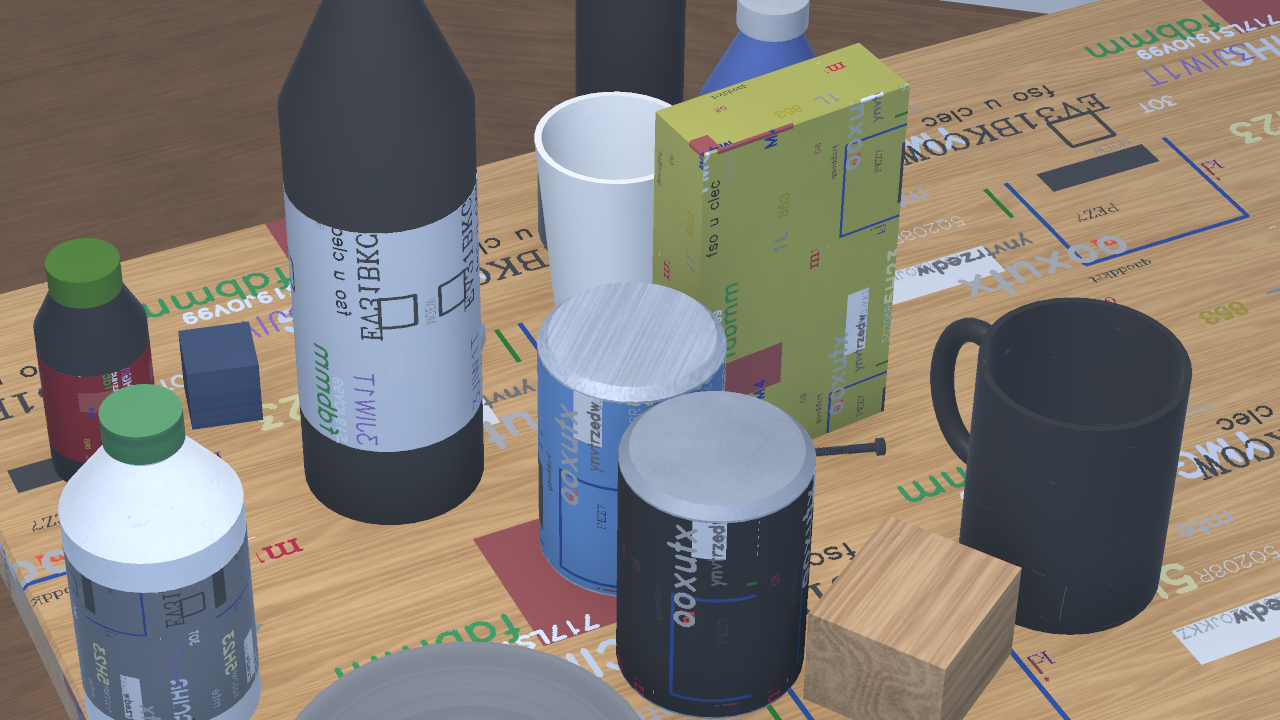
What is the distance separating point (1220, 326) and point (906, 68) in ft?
0.80

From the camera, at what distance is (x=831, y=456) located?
1322 mm

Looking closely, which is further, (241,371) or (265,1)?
(265,1)

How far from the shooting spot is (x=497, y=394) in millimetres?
1351

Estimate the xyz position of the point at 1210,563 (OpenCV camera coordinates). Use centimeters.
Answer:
(23.4, 8.3, 127.2)

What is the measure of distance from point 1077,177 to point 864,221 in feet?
0.81

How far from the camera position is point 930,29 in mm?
2197

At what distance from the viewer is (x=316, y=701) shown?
46.27 inches

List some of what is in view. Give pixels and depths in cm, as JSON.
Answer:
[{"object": "can", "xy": [713, 553], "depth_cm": 114.0}, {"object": "bottle", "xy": [86, 346], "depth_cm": 125.3}]

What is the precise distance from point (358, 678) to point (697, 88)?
1.14m

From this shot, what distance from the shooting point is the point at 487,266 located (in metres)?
1.42

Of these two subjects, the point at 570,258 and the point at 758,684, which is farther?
the point at 570,258

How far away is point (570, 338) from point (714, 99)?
112 mm

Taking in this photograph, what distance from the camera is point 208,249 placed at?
1430 mm

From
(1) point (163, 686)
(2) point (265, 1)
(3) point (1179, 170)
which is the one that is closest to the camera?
(1) point (163, 686)

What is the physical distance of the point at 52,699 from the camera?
239.8 centimetres

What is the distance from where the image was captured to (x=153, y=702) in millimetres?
1162

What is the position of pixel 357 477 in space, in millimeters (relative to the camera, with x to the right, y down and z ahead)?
(-116, 48, 1270)
